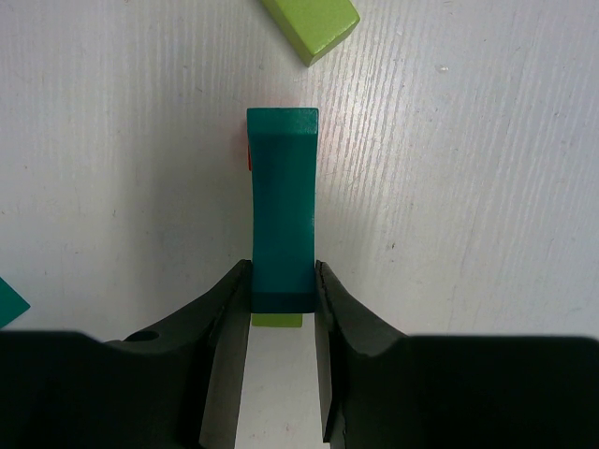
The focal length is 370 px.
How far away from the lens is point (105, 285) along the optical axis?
19.4 centimetres

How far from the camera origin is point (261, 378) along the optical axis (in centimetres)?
21.3

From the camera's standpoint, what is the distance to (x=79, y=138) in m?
0.174

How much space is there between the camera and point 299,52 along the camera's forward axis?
0.537 feet

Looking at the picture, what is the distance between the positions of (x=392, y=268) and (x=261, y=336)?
0.082 m

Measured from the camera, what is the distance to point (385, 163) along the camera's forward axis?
18.3 centimetres

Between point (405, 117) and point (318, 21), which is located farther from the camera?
point (405, 117)

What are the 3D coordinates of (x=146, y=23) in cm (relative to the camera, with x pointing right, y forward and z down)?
(-6.9, 16.3, -9.3)

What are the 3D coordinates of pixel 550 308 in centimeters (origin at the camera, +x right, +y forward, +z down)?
(14.4, 20.8, 4.5)

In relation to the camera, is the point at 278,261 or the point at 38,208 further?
the point at 38,208

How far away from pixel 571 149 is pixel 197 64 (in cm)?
19.0

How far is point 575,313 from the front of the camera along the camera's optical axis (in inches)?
8.24

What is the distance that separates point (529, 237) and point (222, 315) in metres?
0.179

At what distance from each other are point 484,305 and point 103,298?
21.1 centimetres

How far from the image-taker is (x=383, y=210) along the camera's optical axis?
189 millimetres

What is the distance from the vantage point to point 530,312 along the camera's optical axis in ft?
0.683

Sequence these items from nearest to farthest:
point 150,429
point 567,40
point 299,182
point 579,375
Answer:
1. point 579,375
2. point 150,429
3. point 299,182
4. point 567,40

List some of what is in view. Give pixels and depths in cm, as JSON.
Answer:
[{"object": "long teal painted wooden bar", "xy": [282, 187], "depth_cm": 13.8}]
